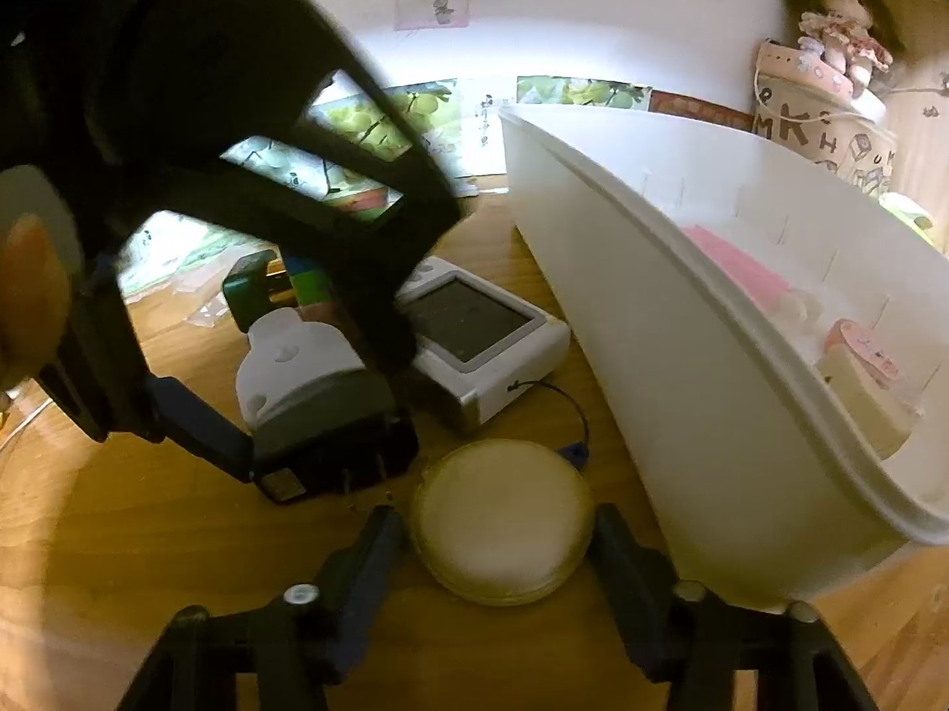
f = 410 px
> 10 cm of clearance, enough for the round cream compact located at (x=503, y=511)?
yes
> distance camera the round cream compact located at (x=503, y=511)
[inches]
4.5
